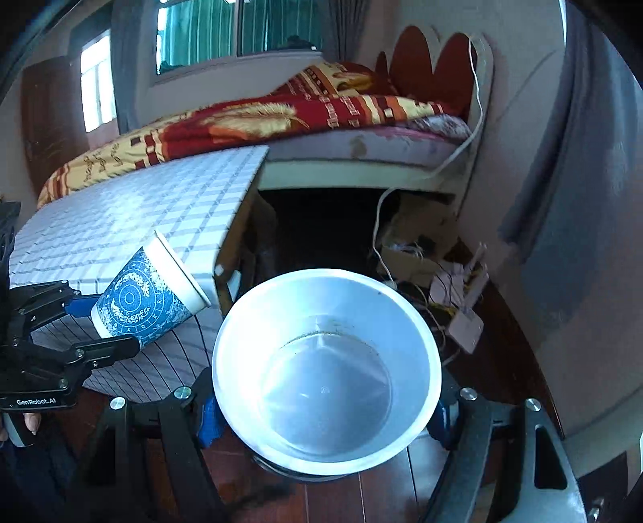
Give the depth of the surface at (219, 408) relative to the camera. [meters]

About 0.075 meters.

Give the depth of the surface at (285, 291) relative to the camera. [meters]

About 0.109 meters.

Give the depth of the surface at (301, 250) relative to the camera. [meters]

About 0.954 meters.

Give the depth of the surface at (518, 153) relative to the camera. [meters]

About 0.522 meters.

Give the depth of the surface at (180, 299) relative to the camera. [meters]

About 0.147 meters.

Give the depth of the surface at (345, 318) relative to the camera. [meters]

About 0.120 meters.

